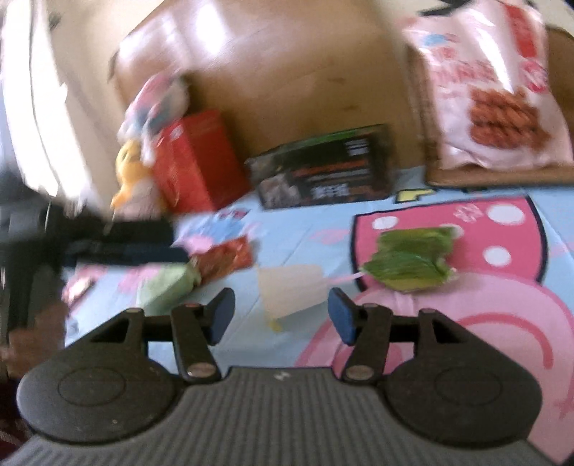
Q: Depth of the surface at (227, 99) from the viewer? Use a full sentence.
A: The distance between the camera and the surface at (227, 99) comes out to 0.509 meters.
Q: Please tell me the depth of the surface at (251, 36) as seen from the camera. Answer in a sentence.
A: Along the camera's viewing axis, the surface at (251, 36) is 0.406 meters out.
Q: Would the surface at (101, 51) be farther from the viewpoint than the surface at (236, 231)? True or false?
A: True
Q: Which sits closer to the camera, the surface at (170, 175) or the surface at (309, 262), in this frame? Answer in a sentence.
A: Looking at the surface at (170, 175) and the surface at (309, 262), what sits nearer the lens is the surface at (309, 262).
